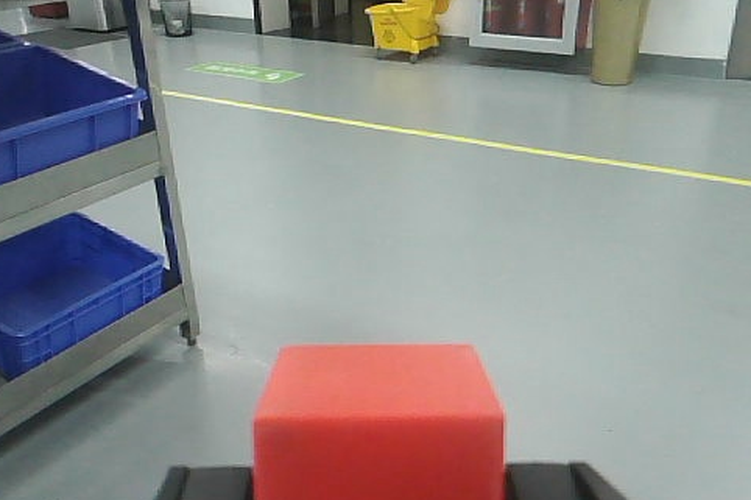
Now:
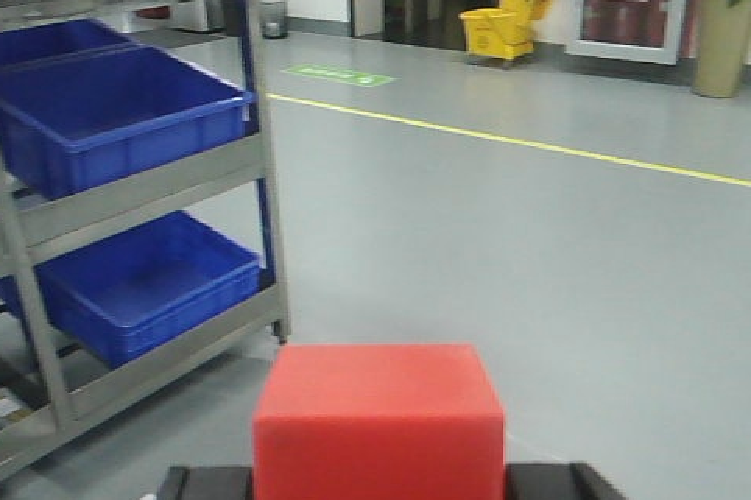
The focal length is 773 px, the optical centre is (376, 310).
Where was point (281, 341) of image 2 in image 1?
[190, 342]
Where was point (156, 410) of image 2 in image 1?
[61, 420]
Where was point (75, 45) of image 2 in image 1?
out of view
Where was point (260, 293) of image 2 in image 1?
[166, 294]
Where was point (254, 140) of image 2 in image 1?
[150, 139]
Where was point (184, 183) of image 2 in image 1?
[77, 184]
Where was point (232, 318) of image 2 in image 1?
[138, 321]
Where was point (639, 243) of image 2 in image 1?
[543, 229]
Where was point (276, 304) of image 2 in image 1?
[183, 304]
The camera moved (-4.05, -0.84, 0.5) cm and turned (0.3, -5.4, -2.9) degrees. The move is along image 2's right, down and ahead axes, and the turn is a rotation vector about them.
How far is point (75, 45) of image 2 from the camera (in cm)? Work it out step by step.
Match in image 1: out of view, so can't triangulate
Depth by eye ≈ 189.3 cm
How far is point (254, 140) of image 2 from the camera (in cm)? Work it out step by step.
Match in image 1: (150, 139)
Lens distortion: small
Corrected for the turn = (150, 139) rotated by (-0.3, 5.4, 2.9) degrees = (236, 138)
Shift in x = 236 - 254 = -18 px
Pixels from centre = 236 - 376 = -140 px
Depth = (focal length * move right - pixels from centre * move ahead) / shift = (773 * (-4.05) - (-140) * 0.5) / (-18) = (-3130.65 - (-70)) / (-18) = -3060.65 / (-18) = 170.0 cm
